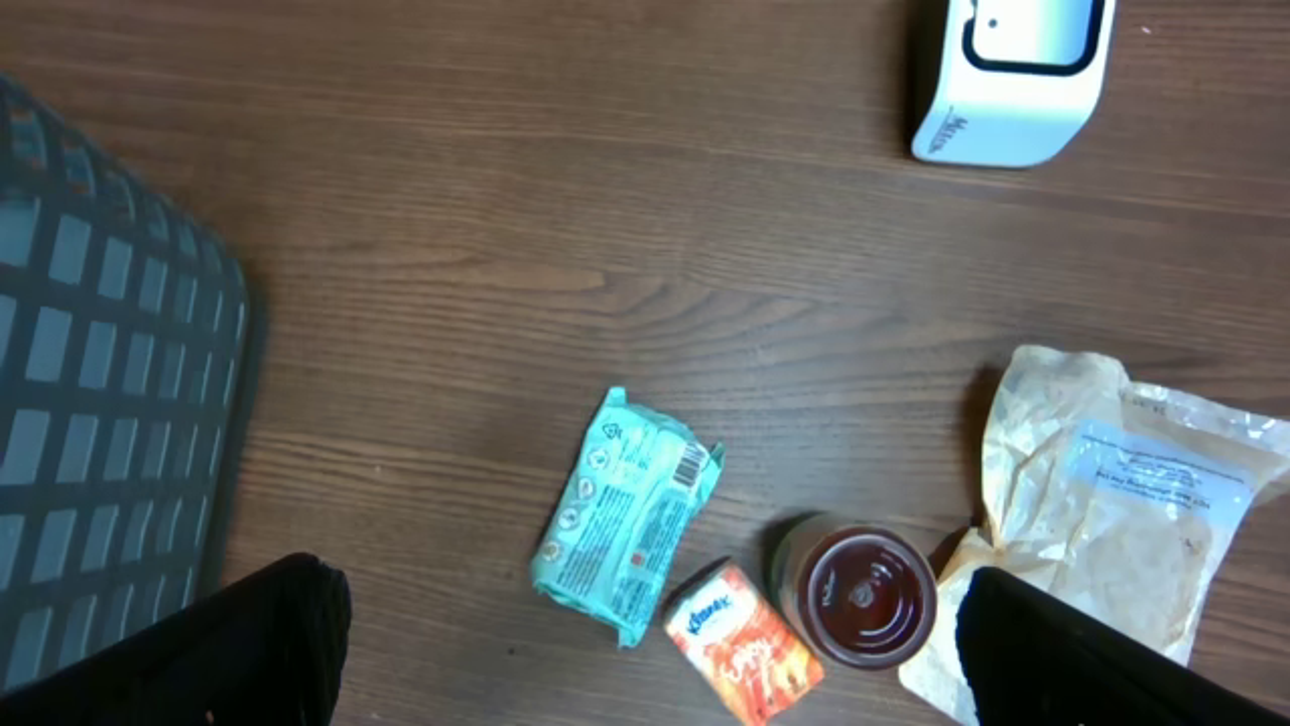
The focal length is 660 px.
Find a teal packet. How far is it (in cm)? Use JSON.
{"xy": [641, 480], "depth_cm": 36.5}
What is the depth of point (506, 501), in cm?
38.4
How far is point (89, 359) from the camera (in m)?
0.250
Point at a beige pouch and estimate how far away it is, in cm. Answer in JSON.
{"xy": [1131, 466], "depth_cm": 32.8}
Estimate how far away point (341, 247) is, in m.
0.410
